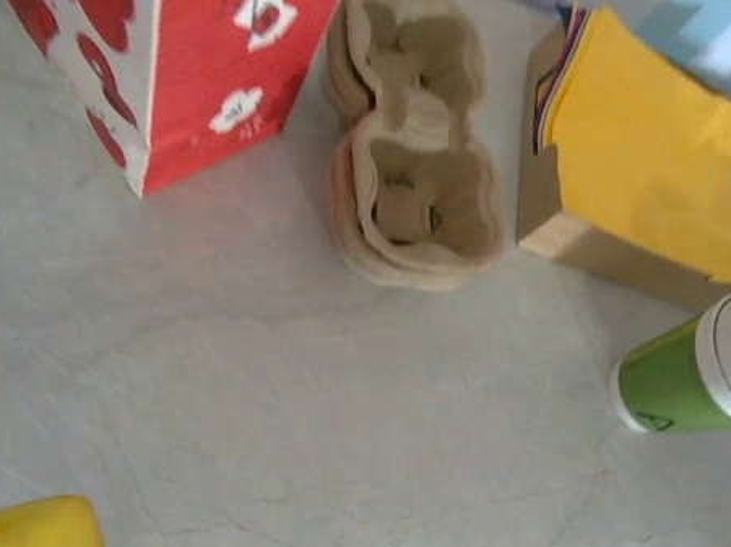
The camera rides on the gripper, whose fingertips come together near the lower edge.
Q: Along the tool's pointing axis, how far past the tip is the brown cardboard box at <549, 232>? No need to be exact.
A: 37 centimetres
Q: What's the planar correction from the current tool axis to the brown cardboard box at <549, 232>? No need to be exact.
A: 10 centimetres to the right / 10 centimetres down
